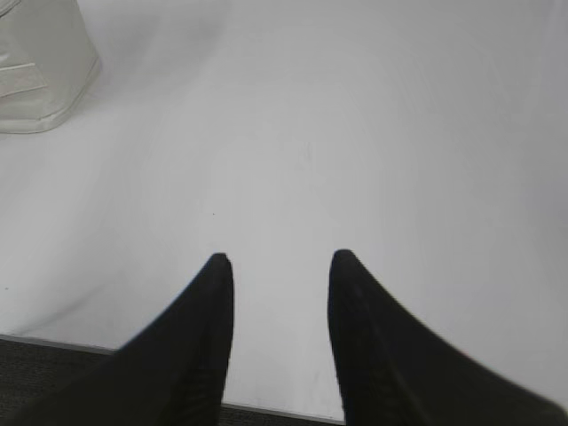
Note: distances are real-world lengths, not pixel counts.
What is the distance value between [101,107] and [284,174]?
0.611 feet

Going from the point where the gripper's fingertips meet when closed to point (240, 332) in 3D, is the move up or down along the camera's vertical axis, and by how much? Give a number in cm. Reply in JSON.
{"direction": "down", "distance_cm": 6.2}

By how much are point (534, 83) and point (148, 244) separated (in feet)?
1.221

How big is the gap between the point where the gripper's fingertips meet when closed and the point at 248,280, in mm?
185

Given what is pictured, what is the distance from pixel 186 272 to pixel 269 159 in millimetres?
118

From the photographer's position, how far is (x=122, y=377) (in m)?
0.066

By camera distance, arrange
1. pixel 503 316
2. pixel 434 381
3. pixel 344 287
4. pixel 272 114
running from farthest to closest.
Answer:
pixel 272 114 > pixel 503 316 > pixel 344 287 > pixel 434 381

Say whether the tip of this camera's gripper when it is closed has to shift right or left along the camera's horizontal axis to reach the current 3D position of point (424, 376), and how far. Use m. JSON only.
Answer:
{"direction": "right", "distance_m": 0.022}

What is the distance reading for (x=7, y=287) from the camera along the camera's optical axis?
304 millimetres

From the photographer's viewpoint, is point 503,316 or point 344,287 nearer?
point 344,287

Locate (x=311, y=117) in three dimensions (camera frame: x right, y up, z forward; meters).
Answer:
(0.023, 0.071, 0.391)

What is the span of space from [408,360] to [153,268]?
26.5 cm

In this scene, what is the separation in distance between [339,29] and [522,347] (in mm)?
342

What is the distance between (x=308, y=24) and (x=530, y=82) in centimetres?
22.6

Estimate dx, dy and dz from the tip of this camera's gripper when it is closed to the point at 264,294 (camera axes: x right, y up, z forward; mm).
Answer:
(-13, -41, 175)

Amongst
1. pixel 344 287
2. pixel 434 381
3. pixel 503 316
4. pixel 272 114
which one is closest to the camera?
pixel 434 381

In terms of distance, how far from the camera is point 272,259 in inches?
12.23

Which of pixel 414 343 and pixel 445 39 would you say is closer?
pixel 414 343

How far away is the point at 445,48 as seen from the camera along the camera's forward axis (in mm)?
441

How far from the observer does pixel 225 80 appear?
422 millimetres

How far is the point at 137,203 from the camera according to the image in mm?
342

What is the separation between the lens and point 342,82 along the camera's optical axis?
16.42 inches

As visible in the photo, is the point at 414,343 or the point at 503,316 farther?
the point at 503,316

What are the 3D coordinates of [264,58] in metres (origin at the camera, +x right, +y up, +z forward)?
(-0.021, 0.139, 0.439)

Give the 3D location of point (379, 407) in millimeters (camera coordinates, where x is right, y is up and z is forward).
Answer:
(15, -33, 69)

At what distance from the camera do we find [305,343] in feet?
0.906

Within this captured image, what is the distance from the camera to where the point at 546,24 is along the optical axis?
1.509 feet
